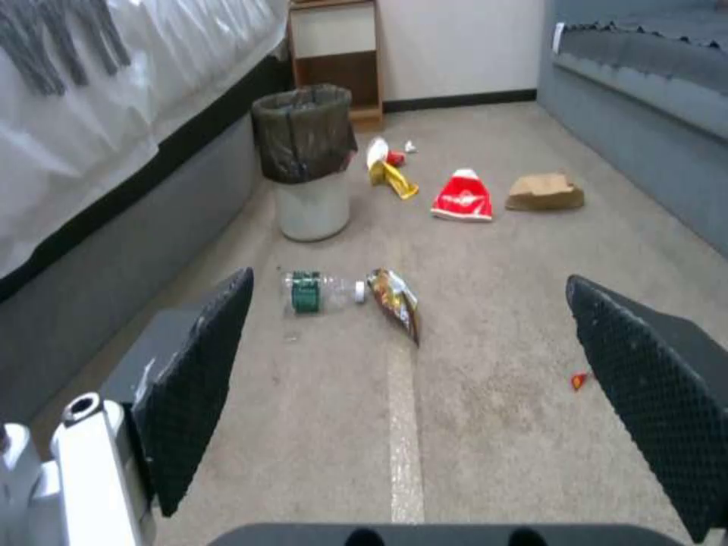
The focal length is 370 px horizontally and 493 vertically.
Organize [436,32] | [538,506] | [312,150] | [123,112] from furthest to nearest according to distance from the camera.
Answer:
[436,32] → [312,150] → [123,112] → [538,506]

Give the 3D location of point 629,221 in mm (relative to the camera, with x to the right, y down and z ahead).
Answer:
(651, -101, 894)

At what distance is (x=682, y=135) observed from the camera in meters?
0.859

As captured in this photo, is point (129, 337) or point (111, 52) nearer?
point (111, 52)

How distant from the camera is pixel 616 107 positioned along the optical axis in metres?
1.129

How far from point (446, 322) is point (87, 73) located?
2.147 feet

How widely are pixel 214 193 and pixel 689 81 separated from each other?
3.862 ft

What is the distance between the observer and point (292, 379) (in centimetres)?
60.9

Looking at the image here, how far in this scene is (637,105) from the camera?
102.3cm

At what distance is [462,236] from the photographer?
0.914m

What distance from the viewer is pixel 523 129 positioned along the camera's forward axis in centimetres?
154.3

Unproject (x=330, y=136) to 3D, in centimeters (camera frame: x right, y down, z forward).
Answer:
(-7.7, -24.7, 87.6)

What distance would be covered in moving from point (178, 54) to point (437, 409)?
0.755 m

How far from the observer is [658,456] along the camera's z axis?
0.083 m

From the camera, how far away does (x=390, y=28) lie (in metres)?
1.813

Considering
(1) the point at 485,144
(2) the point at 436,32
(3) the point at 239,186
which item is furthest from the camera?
(2) the point at 436,32

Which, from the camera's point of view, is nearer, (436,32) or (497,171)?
(497,171)

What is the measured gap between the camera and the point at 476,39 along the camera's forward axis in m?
1.819

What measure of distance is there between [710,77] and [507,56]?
1.194m

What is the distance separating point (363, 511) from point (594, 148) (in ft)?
4.228

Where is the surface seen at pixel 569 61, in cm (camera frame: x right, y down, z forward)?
(79.8, -62.3, 141.5)

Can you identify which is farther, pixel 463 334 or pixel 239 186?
pixel 239 186

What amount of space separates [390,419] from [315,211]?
50.6 centimetres
